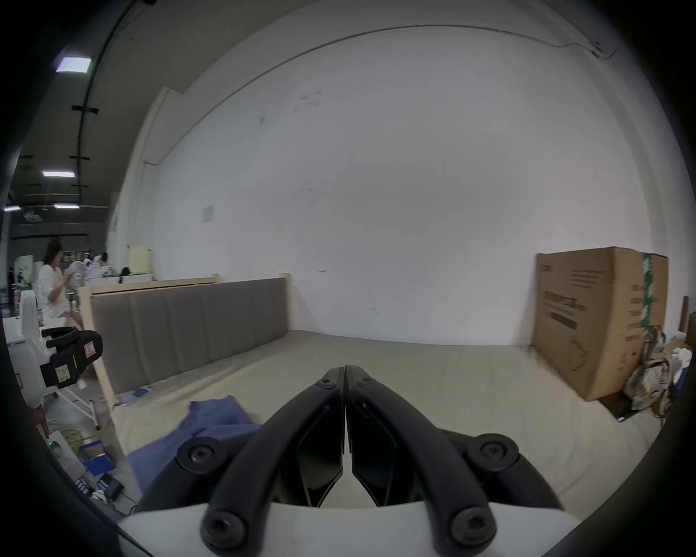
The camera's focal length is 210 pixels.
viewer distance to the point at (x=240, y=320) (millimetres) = 949
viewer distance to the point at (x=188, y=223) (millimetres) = 1892
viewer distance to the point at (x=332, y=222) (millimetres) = 1224
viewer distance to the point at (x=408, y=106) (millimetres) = 974
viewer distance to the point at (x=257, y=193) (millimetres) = 1442
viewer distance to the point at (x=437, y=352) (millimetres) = 901
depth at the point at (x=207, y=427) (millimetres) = 356
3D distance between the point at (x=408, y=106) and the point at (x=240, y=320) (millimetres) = 1610
